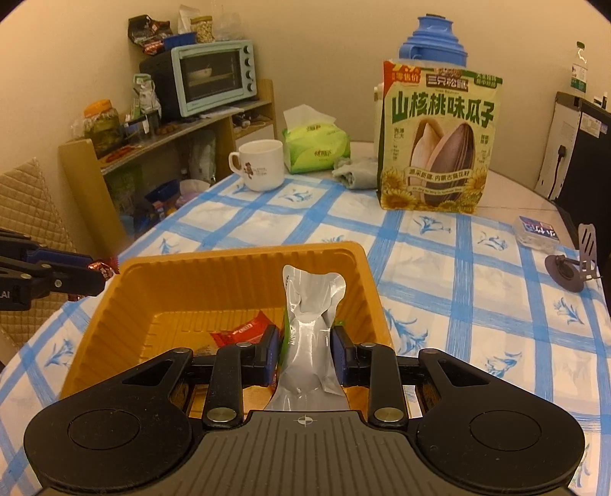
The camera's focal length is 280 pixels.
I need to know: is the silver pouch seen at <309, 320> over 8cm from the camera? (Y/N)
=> Y.
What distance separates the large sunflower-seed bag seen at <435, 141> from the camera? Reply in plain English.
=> 36.9cm.
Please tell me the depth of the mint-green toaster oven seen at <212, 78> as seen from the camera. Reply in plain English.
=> Close to 95.9cm.
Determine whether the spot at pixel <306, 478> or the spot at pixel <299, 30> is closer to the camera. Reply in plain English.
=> The spot at pixel <306, 478> is closer to the camera.
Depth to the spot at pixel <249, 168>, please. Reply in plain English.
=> About 49.0cm from the camera.
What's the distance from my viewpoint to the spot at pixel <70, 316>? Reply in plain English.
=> It's roughly 30.2cm from the lens.
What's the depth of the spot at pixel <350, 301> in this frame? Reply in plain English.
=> Depth: 26.7cm.
